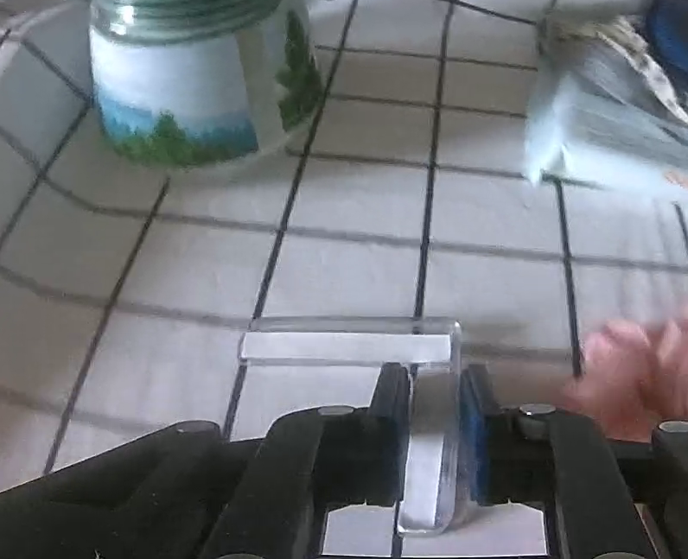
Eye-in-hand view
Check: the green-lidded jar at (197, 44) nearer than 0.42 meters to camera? Yes
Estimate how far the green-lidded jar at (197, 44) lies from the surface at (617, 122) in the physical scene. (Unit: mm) About 160 millimeters
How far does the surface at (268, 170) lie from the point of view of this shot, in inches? About 9.5 inches
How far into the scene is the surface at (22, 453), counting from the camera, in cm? About 17.1 centimeters
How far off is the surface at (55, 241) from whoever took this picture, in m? About 0.214 meters
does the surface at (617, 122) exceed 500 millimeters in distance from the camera No
